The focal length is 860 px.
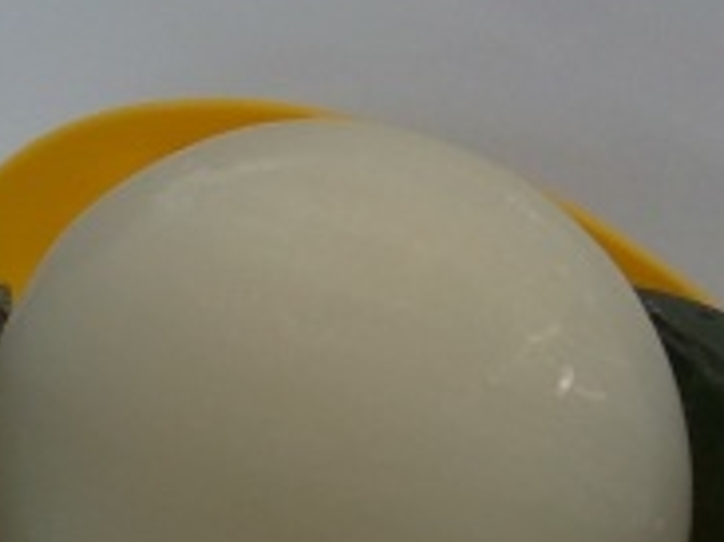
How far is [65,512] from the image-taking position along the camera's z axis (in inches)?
2.99

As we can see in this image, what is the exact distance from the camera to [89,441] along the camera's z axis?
2.96 inches

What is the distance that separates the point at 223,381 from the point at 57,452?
0.02m

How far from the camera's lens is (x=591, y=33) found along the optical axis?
0.17 m

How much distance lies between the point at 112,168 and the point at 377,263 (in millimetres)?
46

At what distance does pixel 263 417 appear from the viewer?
73 mm

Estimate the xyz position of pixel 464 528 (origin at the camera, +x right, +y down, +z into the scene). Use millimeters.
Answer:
(8, 22, 73)

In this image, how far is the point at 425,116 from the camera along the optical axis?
168mm

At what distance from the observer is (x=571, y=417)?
7.7 cm

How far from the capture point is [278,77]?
0.17 meters

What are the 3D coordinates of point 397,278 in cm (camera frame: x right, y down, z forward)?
(0.3, 0.1, 7.6)

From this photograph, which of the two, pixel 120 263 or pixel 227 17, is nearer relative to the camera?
pixel 120 263

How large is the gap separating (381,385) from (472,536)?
0.01 meters

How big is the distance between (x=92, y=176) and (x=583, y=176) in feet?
0.31

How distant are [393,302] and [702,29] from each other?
4.77 inches

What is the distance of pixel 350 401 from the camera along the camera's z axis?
0.07 metres

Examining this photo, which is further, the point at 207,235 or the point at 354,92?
the point at 354,92

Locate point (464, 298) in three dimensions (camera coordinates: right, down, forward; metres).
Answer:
(0.009, 0.002, 0.077)

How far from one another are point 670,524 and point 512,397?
2.0cm

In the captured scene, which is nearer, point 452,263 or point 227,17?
point 452,263

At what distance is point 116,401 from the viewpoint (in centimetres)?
7.4
